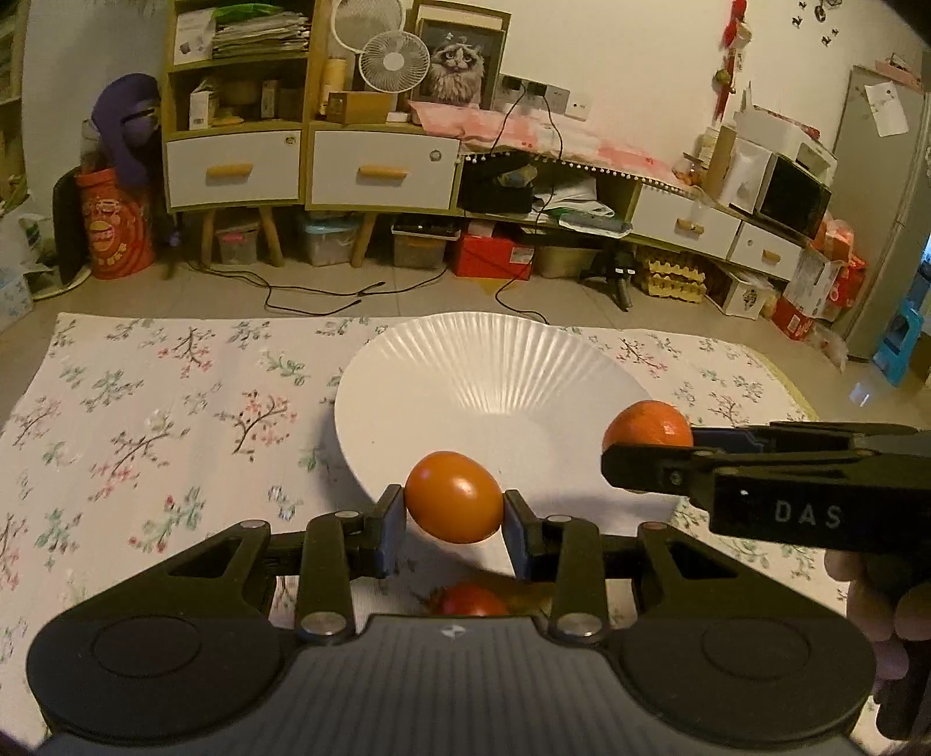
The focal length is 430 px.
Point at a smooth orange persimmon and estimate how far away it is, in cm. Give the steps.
Pixel: (454, 495)
Edges: (453, 452), (453, 544)
Size in pixels = 544 − 452 = 92 px
Actual size ≈ 3.2 cm
Distance from the camera = focal length × actual size / size in pixels = 430 × 3.2 / 92 = 15.0 cm
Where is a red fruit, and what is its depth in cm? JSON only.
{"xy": [468, 600], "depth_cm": 16.9}
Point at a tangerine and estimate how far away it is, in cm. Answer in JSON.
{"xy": [649, 425], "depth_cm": 16.8}
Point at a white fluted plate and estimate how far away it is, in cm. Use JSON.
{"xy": [488, 371], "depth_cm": 30.6}
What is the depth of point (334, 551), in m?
0.085
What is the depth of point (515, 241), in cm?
114.7
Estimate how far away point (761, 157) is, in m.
0.999
